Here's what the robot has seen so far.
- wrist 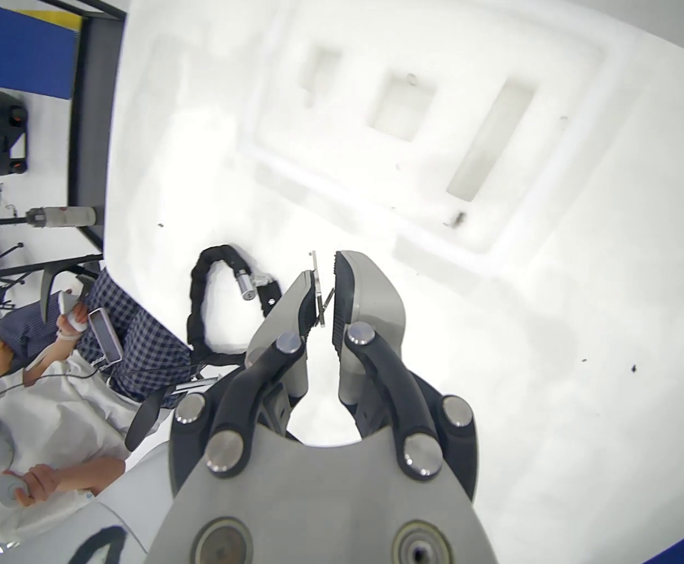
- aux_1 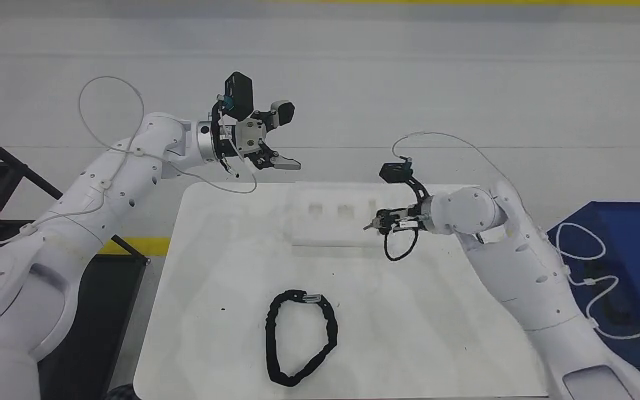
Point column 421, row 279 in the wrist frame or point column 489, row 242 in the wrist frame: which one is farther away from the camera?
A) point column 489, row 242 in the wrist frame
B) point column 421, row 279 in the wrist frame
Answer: B
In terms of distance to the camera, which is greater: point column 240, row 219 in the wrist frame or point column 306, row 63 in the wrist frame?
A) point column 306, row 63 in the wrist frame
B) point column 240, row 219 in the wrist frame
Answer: B
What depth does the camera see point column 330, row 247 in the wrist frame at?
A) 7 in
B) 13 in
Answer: B
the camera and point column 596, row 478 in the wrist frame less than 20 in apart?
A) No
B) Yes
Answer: B
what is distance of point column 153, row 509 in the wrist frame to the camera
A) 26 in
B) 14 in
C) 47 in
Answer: B
